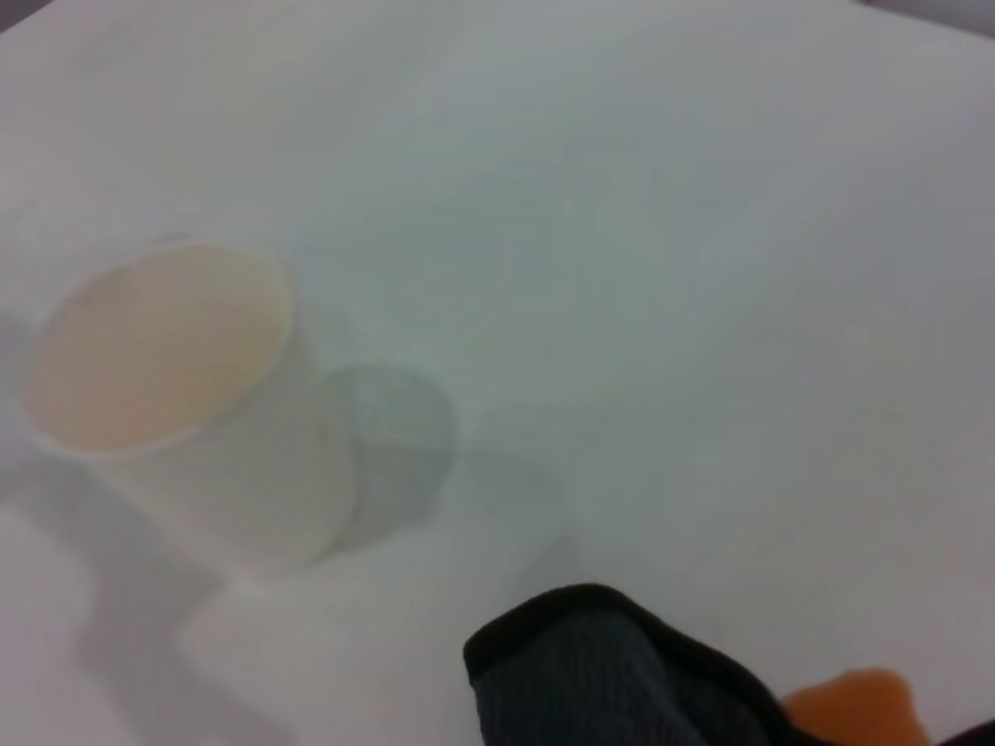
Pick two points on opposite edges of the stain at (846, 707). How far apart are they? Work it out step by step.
Real span ≈ 3.1 cm
Opposite edges: (784, 707), (913, 707)
Span in the image = 913 - 784 = 129 px
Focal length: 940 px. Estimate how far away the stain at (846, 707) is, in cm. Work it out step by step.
Distance from the camera = focal length * real span / span in the image = 940 * 3.1 / 129 = 22.6 cm
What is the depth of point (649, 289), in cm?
33.8
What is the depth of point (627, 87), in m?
0.412
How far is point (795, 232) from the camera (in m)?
0.338
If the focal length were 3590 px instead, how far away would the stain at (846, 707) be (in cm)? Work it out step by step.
Distance from the camera = focal length * real span / span in the image = 3590 * 3.1 / 129 = 86.3 cm
